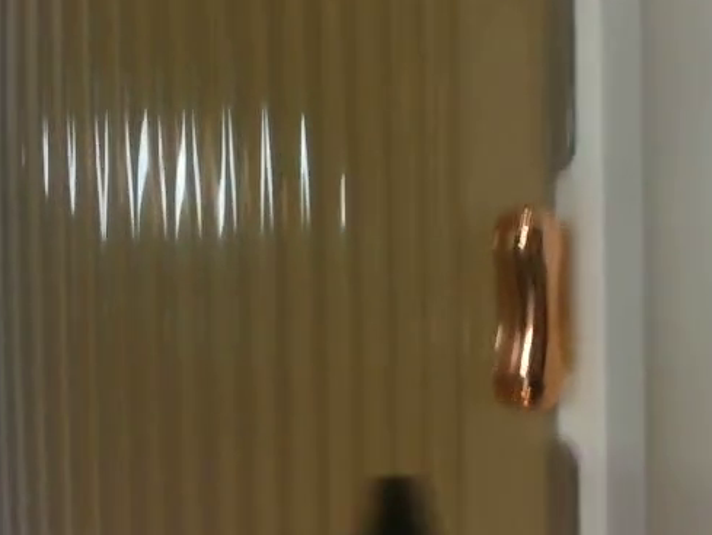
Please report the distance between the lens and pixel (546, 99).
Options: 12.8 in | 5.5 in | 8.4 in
8.4 in

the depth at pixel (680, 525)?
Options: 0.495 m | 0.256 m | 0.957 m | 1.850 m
0.256 m

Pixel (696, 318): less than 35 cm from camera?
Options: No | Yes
Yes

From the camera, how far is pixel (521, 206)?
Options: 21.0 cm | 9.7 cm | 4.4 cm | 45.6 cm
21.0 cm

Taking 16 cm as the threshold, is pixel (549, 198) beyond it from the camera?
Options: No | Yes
Yes

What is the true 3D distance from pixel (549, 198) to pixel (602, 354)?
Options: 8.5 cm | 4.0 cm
4.0 cm

